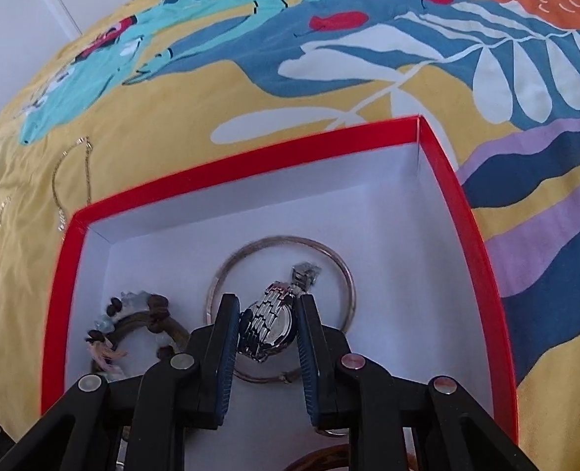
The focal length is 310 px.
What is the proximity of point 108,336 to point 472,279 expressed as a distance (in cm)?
17.2

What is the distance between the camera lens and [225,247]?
155 millimetres

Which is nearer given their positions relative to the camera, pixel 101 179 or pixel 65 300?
pixel 65 300

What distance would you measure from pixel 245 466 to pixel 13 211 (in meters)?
0.37

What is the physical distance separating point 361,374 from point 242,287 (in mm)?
83

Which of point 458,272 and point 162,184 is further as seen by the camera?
point 162,184

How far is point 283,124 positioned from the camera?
18.8cm

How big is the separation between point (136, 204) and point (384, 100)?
16.6cm

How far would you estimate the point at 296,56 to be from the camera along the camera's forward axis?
0.739 feet

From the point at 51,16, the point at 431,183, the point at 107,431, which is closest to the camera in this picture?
the point at 107,431

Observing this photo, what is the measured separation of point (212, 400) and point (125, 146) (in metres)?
0.24

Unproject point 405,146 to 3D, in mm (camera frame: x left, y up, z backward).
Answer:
(-55, 42, -135)

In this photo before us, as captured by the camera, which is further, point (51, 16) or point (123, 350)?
point (51, 16)

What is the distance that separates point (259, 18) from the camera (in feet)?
0.97

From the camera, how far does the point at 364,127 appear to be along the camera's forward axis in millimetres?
130

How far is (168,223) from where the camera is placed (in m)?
0.17

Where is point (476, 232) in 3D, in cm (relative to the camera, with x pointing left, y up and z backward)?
(-6.7, 0.0, -9.5)

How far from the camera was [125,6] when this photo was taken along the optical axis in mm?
681

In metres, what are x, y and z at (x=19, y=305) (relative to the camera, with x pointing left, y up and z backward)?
(0.230, -0.063, -0.180)

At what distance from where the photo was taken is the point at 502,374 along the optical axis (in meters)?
0.07

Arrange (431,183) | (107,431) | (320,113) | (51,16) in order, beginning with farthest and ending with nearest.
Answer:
1. (51,16)
2. (320,113)
3. (431,183)
4. (107,431)

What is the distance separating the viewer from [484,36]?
0.634 feet

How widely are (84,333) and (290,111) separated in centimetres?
19.2
